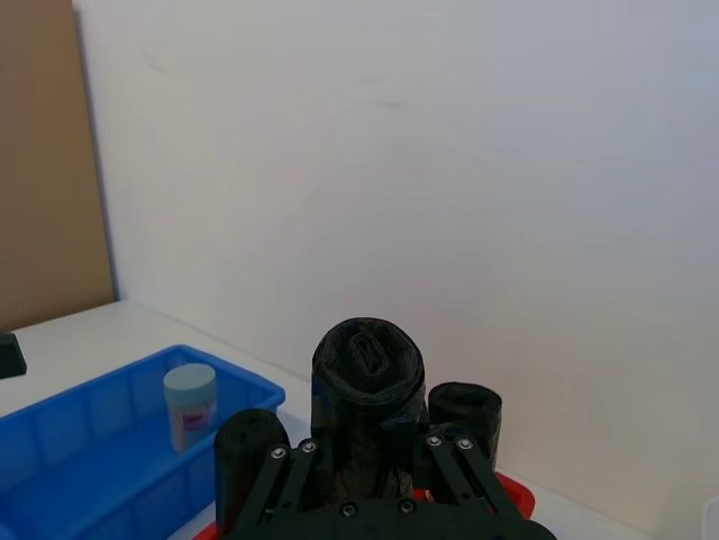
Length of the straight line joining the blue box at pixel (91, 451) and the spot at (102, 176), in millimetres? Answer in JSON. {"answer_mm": 506}
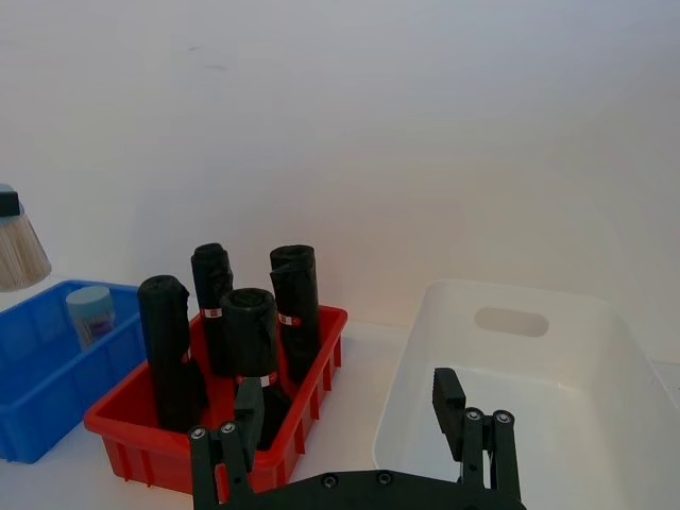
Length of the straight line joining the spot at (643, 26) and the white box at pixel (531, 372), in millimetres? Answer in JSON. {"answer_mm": 374}
